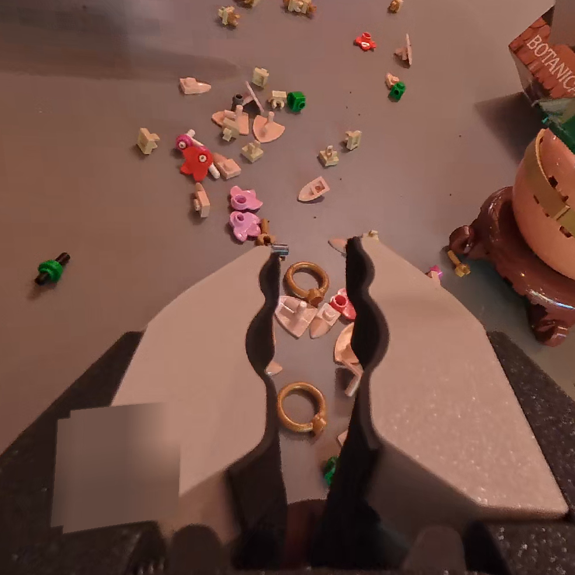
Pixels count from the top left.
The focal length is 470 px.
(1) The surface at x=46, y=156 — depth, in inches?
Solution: Approximately 8.0 inches
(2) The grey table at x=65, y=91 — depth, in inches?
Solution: Approximately 8.9 inches
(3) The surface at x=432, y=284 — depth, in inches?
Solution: Approximately 4.2 inches
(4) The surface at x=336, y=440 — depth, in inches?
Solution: Approximately 6.6 inches
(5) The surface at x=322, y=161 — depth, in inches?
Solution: Approximately 9.7 inches
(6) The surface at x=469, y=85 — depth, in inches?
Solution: Approximately 13.1 inches
